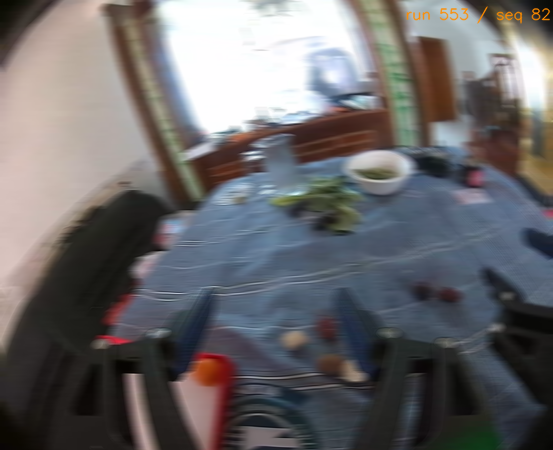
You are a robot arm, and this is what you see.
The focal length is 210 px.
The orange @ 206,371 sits 19 centimetres from the camera.
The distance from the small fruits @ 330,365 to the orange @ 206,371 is 13 centimetres.
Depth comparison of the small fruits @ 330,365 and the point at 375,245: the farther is the point at 375,245.
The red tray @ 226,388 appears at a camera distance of 18 centimetres.
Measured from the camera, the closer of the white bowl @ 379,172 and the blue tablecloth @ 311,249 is the blue tablecloth.
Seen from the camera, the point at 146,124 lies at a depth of 113 centimetres.
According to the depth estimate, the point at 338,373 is 17 centimetres from the camera.
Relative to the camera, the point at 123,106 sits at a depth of 107 centimetres.
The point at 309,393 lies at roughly 17 centimetres from the camera.
